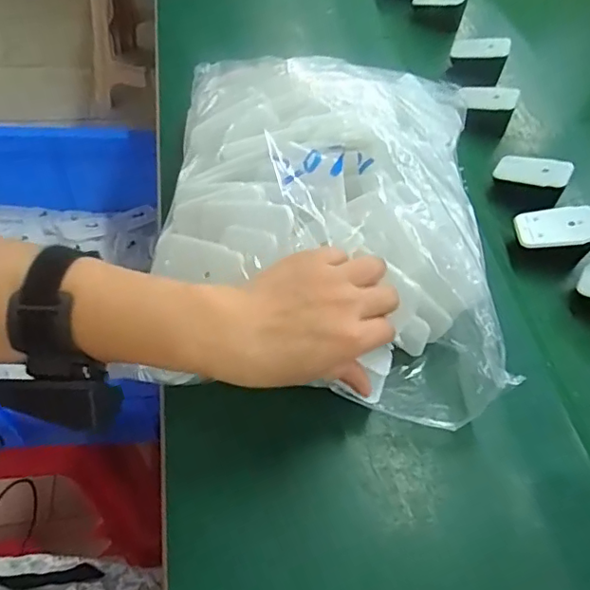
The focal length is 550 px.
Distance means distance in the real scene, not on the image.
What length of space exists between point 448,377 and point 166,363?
8.42 inches

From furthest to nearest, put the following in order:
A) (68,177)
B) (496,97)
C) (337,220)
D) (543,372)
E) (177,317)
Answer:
(68,177)
(496,97)
(543,372)
(337,220)
(177,317)

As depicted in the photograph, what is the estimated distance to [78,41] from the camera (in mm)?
1938

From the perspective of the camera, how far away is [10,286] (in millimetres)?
296

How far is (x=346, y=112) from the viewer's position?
407mm

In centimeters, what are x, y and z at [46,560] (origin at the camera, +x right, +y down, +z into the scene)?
(-21.2, 22.5, 46.4)

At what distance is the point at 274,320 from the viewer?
30.7 centimetres

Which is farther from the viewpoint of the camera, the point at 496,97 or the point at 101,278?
the point at 496,97

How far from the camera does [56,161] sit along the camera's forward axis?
735 mm

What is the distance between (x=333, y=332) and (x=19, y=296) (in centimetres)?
17.3

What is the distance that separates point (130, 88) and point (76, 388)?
1.515 metres

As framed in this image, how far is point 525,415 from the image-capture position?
40.0cm

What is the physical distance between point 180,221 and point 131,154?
1.290ft

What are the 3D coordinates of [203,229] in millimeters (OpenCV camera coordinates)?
(-66, -47, 391)

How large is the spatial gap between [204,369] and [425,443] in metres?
0.176

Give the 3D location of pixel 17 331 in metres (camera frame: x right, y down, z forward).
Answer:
(-0.152, 0.020, 0.299)

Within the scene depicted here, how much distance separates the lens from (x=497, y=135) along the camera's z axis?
0.585 meters

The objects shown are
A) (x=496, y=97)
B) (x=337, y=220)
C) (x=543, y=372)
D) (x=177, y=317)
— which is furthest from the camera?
(x=496, y=97)

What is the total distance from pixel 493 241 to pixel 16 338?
0.405 meters

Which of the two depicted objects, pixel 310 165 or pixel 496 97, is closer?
pixel 310 165

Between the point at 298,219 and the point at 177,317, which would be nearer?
the point at 177,317

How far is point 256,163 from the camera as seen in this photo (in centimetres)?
40.2

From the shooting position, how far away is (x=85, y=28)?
1949 millimetres
